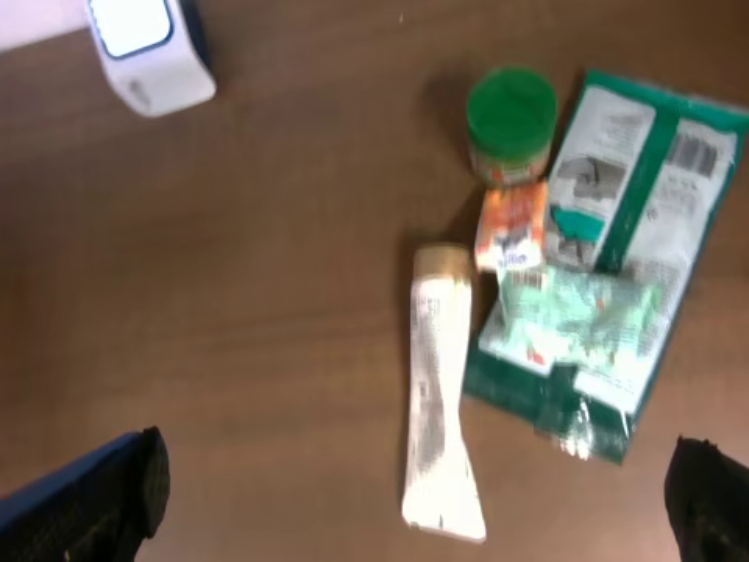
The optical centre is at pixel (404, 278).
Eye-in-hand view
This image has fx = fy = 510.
(1) Output the position of the green-lidded jar relative to the camera: x, y, z in m, axes x right, y down, z forward.
Solution: [0.079, -0.133, 0.376]
(2) Determine the vector, in m, from the camera's origin to the tube, with components along x right, y down, z forward.
Solution: [0.030, 0.179, 0.394]
